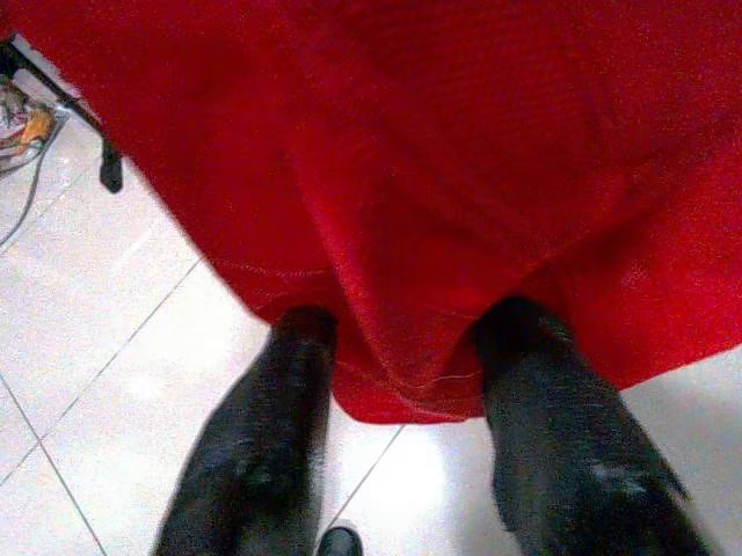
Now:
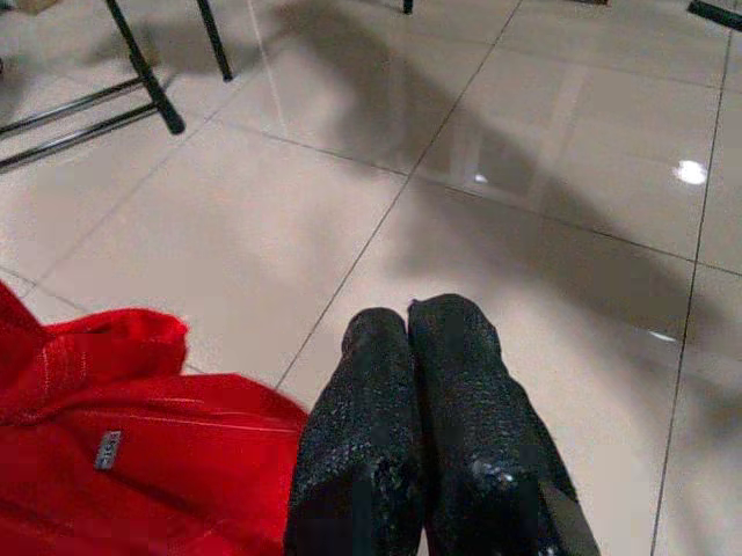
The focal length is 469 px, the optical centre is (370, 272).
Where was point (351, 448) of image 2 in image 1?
on the gripper
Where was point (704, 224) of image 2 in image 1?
out of view
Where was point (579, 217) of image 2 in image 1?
out of view
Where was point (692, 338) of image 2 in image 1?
out of view
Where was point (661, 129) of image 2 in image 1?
out of view
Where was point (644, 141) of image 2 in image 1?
out of view
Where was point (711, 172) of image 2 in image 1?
out of view
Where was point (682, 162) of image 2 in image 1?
out of view
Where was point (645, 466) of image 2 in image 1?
out of view
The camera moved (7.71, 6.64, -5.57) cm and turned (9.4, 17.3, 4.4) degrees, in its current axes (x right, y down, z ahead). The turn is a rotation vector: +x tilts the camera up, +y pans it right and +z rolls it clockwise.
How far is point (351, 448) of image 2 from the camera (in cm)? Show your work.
In image 1: it moves with the camera, so can't triangulate
Estimated depth ≈ 5.7 cm
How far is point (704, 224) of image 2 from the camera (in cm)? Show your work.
In image 1: out of view, so can't triangulate
Estimated depth ≈ 85.3 cm
